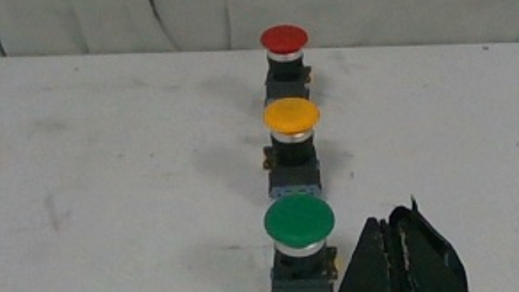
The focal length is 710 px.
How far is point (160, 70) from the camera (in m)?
0.681
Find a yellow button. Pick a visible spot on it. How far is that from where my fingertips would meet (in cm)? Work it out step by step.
Where the fingertips would meet: at (358, 232), depth ≈ 10.0 cm
Yellow button: at (292, 116), depth ≈ 47.3 cm
Ahead = object depth - fingertip depth = 47.3 - 10.0 = 37.3 cm
Right of the fingertips ≈ -1.5 cm
Down from the fingertips ≈ 0.7 cm
Straight-line distance = sqrt(ahead^2 + right^2 + down^2) = sqrt(37.3^2 + (-1.5)^2 + 0.7^2) = 37.3 cm
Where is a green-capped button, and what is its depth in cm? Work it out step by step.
Location: (299, 219)
Edges: (265, 221), (333, 221)
Size in pixels = 333 - 265 = 68 px
True size ≈ 3.6 cm
Depth = focal length * true size / size in pixels = 710 * 3.6 / 68 = 37.6 cm
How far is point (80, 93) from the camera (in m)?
0.648
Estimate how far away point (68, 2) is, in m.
0.670
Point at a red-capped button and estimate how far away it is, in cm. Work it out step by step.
Location: (279, 38)
Edges: (260, 40), (306, 40)
Size in pixels = 306 - 260 = 46 px
True size ≈ 3.7 cm
Depth = focal length * true size / size in pixels = 710 * 3.7 / 46 = 57.1 cm
